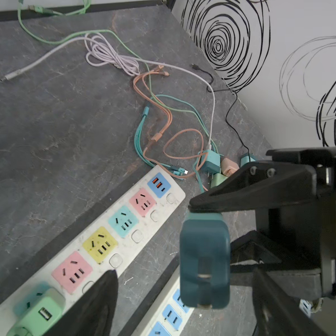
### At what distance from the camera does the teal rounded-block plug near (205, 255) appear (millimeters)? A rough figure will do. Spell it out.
Ninety-seven millimetres.

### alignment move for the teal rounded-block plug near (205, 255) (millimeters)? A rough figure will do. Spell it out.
Eleven millimetres right, then eight millimetres up.

